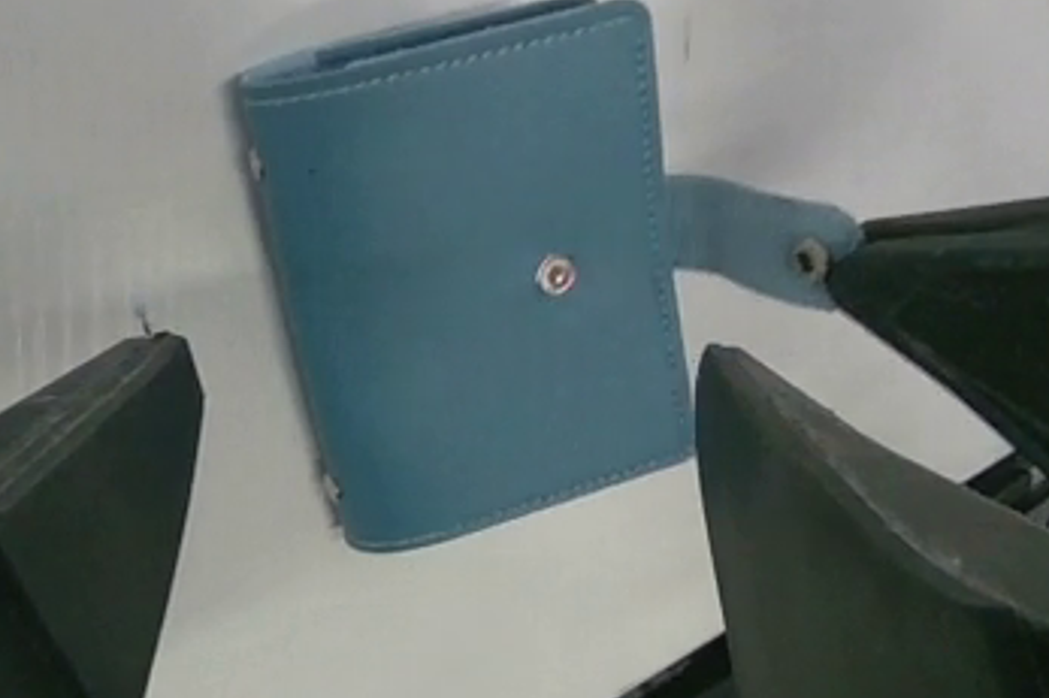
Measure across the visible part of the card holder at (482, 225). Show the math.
Physical span ~ 9.6 cm
Edge pixels: (289, 317), (763, 193)
Span in pixels = sqrt((763 - 289)**2 + (317 - 193)**2) = 490 px
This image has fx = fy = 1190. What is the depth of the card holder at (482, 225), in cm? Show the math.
Distance from the camera = focal length * physical span / span in pixels = 1190 * 9.6 / 490 = 23.3 cm
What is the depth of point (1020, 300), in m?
0.205
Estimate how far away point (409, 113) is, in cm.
21.8
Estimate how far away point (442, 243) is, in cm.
22.8
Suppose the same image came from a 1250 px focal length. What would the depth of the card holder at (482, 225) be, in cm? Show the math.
Distance from the camera = focal length * physical span / span in pixels = 1250 * 9.6 / 490 = 24.5 cm
